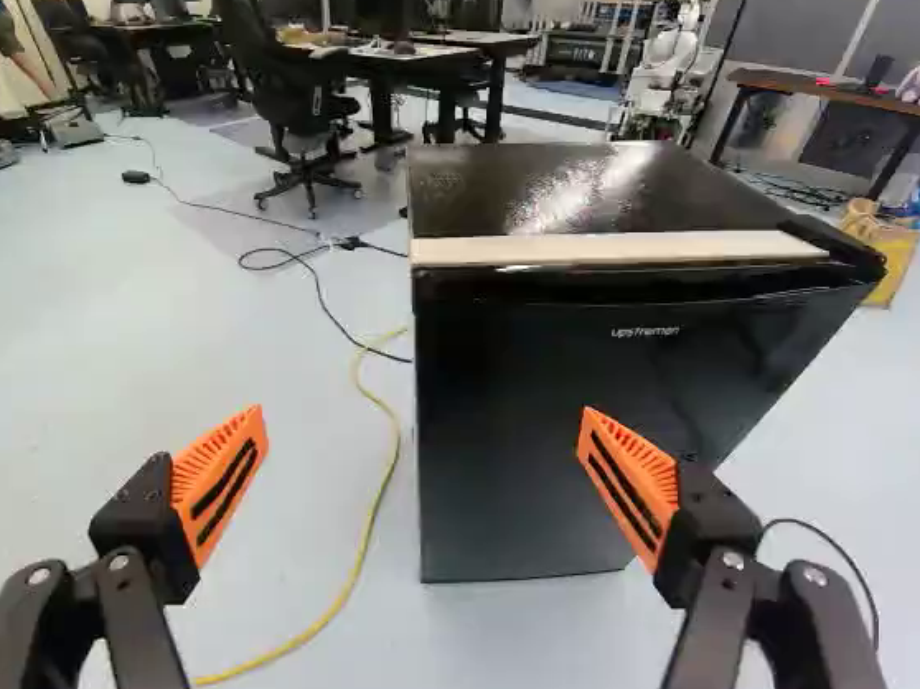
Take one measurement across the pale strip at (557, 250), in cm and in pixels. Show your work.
True size ≈ 41.7 cm
Edges: (409, 254), (810, 244)
Size in pixels = √((810 − 409)² + (254 − 244)²) = 401 px
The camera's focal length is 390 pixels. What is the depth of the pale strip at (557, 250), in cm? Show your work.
Distance = focal length × true size / size in pixels = 390 × 41.7 / 401 = 40.6 cm
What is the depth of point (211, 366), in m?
1.351
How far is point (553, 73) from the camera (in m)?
5.611
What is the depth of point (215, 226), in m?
2.150
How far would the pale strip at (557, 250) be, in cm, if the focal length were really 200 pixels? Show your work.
Distance = focal length × true size / size in pixels = 200 × 41.7 / 401 = 20.8 cm
